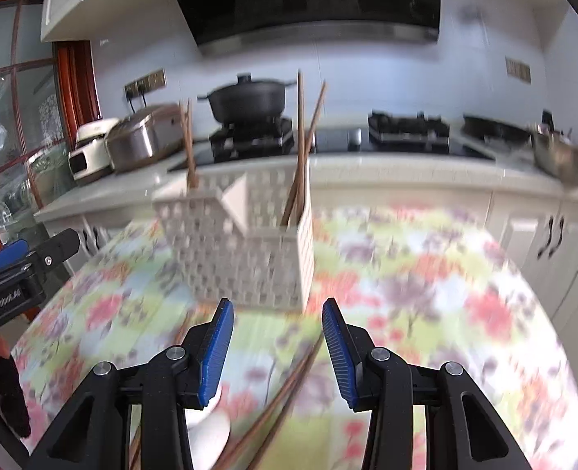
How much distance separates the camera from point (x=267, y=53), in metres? about 0.820 m
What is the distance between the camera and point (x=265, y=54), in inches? about 32.4 in
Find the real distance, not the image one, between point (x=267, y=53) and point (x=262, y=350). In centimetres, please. about 102.8 cm
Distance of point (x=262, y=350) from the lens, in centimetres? about 23.4 cm
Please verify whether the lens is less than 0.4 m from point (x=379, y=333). yes
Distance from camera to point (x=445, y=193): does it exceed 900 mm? no
